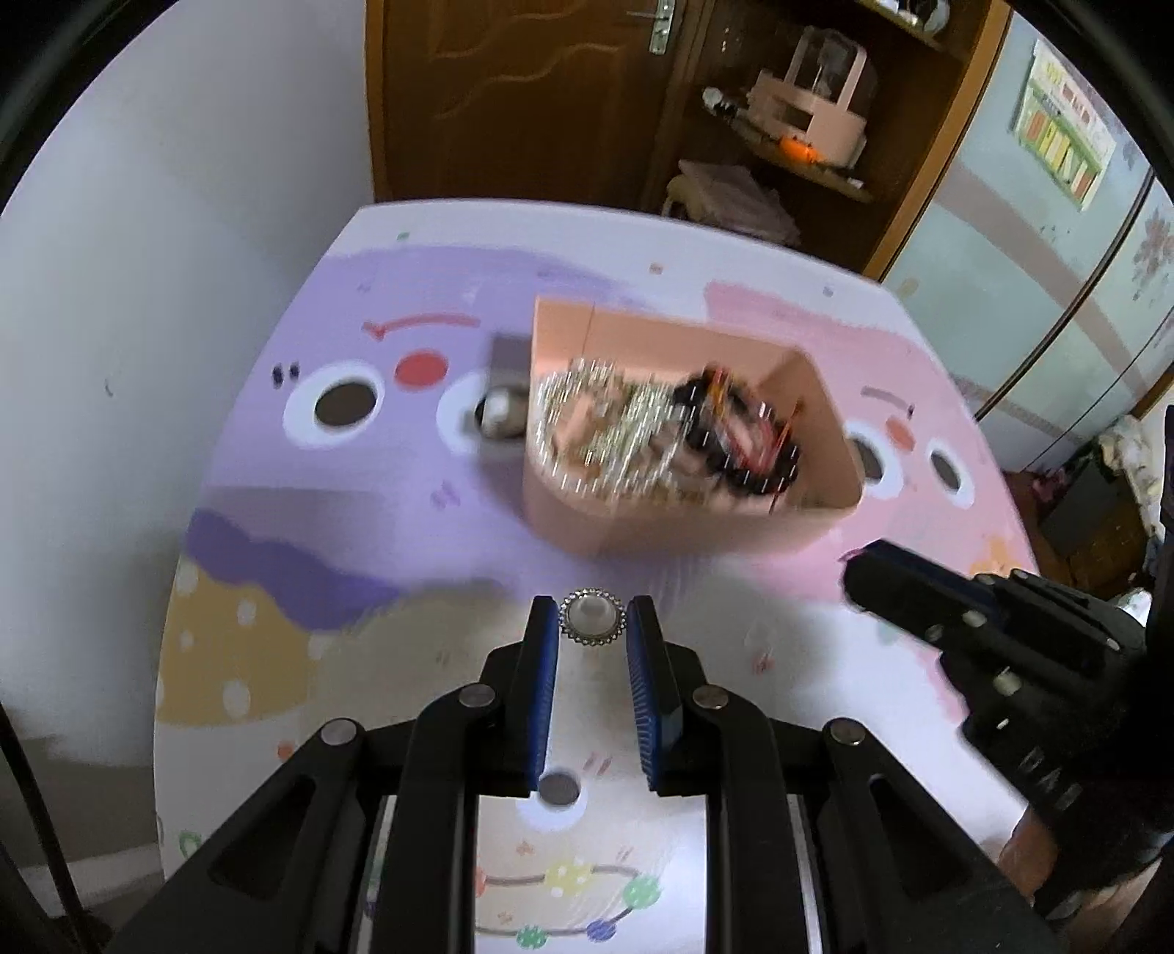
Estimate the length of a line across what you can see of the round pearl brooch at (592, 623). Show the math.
Physical span ≈ 1.7 cm
Edges: (592, 588), (592, 646)
Span in pixels = 646 - 588 = 58 px
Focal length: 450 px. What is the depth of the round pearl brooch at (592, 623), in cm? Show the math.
Depth = focal length * physical span / span in pixels = 450 * 1.7 / 58 = 13.2 cm
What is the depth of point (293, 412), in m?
0.23
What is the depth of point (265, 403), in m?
0.23
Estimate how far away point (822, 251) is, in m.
0.86
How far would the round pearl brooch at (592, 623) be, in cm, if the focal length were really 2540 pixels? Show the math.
Depth = focal length * physical span / span in pixels = 2540 * 1.7 / 58 = 74.4 cm
